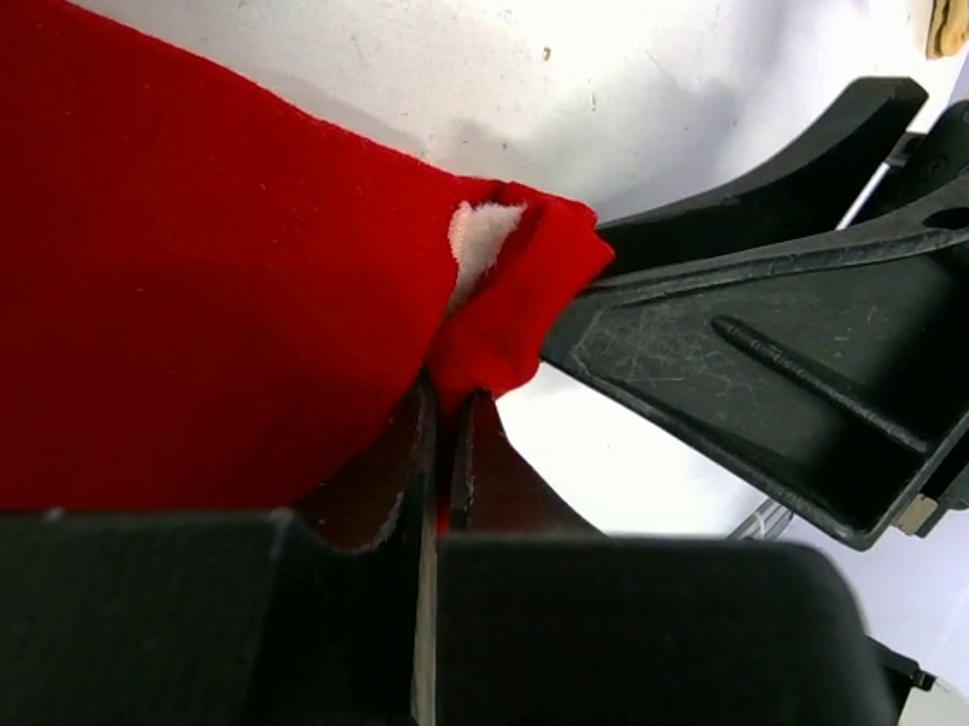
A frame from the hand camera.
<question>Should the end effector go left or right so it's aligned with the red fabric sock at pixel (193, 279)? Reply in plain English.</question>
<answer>Horizontally, the red fabric sock at pixel (193, 279) is offset from the gripper to the left.</answer>
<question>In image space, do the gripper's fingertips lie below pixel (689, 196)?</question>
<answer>Yes.</answer>
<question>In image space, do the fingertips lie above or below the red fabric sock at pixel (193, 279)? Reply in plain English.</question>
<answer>In the image, the fingertips are below the red fabric sock at pixel (193, 279).</answer>
